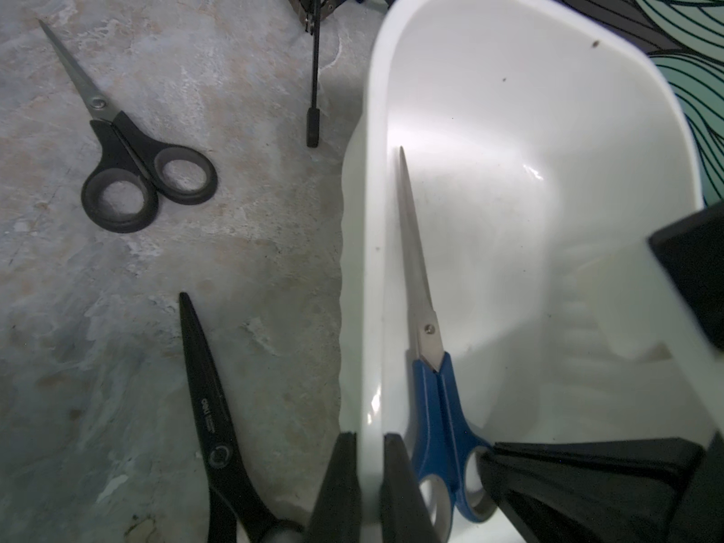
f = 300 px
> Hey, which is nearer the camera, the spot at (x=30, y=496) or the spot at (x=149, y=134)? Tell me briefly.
The spot at (x=30, y=496), I think.
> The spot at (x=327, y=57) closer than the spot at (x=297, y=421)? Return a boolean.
false
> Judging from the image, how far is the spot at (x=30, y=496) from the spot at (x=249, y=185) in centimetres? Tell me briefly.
About 16.3 centimeters.
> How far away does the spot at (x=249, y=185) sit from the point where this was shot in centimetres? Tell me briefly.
19.3 centimeters or so.
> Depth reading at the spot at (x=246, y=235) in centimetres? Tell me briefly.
Estimated at 18.2 centimeters.
